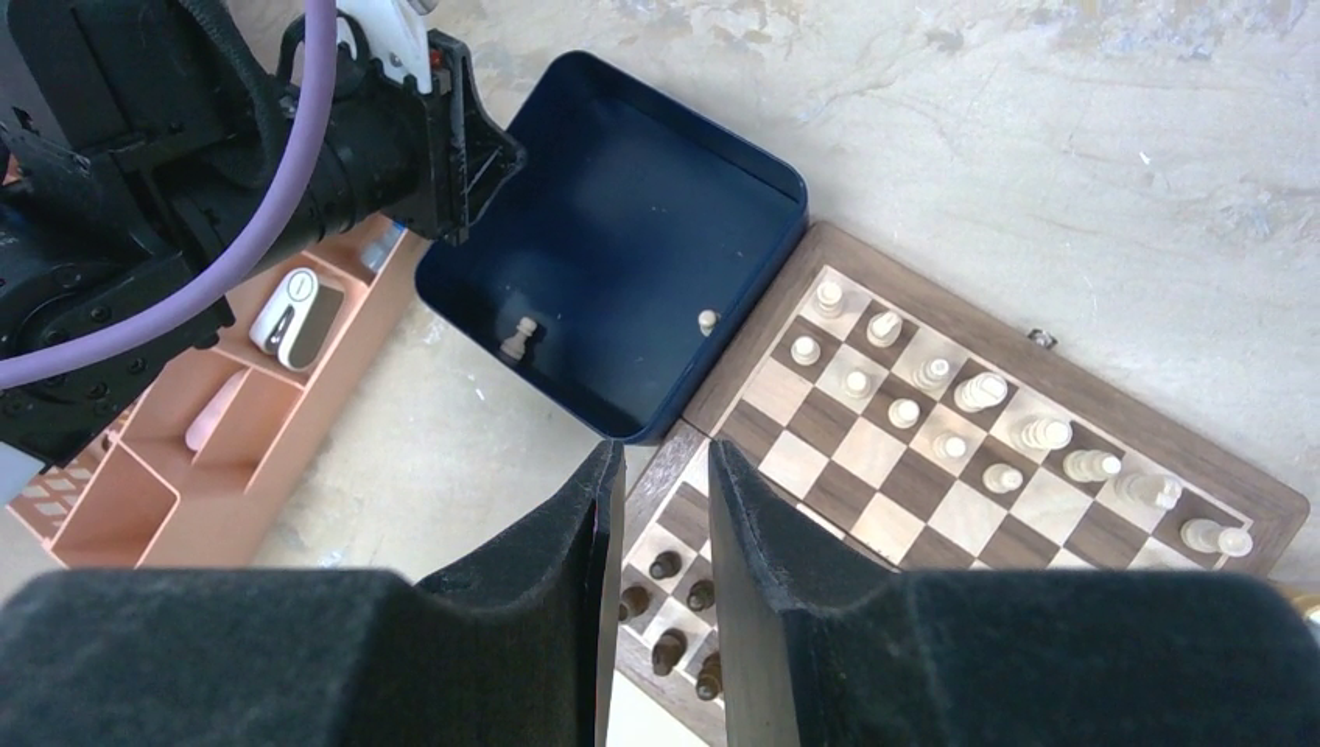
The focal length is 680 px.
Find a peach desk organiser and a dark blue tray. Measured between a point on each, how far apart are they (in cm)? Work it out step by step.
Peach desk organiser: at (148, 506), depth ≈ 45.3 cm
Dark blue tray: at (643, 226), depth ≈ 44.6 cm
Offset across the image ≈ 38.4 cm
Depth offset = 45.3 − 44.6 = 0.7 cm
Distance = √(offset across the image² + depth offset²) = √(38.4² + 0.7²) = 38.4 cm
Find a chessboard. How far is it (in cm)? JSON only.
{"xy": [881, 466], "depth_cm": 37.5}
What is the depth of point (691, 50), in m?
0.455
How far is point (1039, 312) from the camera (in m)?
0.389
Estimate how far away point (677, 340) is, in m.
0.431
